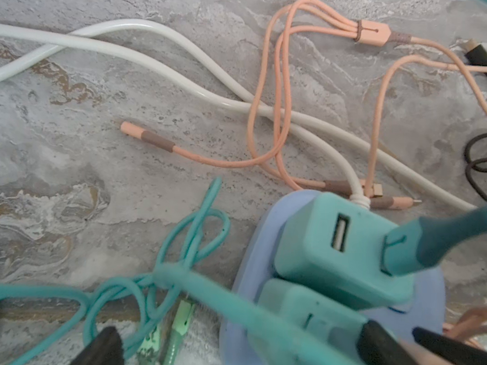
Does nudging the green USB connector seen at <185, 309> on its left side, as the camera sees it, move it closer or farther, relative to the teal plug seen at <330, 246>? Closer.
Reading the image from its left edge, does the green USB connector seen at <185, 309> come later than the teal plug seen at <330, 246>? No.
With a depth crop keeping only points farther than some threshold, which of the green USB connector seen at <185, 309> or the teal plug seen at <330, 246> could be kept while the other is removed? The green USB connector.
